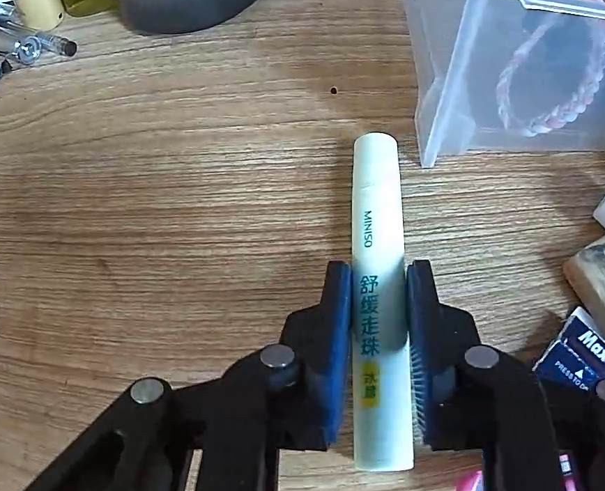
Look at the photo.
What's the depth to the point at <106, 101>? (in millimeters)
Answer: About 174 millimeters from the camera.
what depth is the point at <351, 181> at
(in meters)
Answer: The camera is 0.149 meters from the point at <351, 181>.
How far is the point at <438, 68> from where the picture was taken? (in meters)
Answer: The camera is 0.120 meters from the point at <438, 68>.
